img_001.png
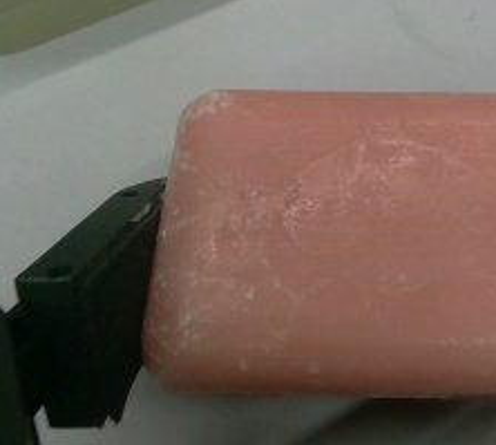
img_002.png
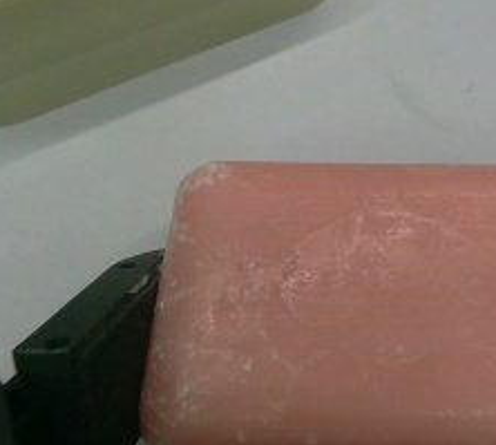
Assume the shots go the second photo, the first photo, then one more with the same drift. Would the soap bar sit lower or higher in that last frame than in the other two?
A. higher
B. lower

A

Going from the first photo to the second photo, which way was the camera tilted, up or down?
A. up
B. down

A

